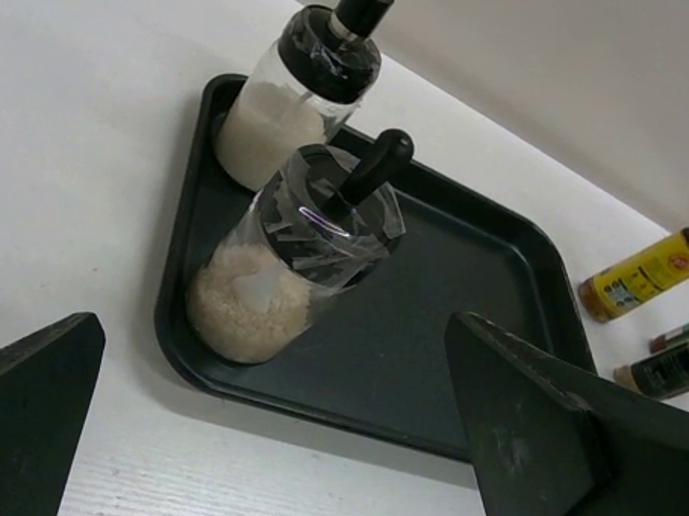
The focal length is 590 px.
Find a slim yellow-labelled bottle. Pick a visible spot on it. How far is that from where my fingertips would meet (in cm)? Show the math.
Where the fingertips would meet: pixel (271, 326), depth ≈ 14.9 cm
Slim yellow-labelled bottle: pixel (629, 283), depth ≈ 51.3 cm
Forward = object depth − fingertip depth = 51.3 − 14.9 = 36.4 cm
Right of the fingertips ≈ 30.1 cm
Down from the fingertips ≈ 0.3 cm
Distance = √(forward² + right² + down²) = √(36.4² + 30.1² + 0.3²) = 47.2 cm
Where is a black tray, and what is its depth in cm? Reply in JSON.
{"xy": [367, 373], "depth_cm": 35.9}
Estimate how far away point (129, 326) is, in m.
0.294
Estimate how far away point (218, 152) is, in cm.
38.4
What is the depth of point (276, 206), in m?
0.247
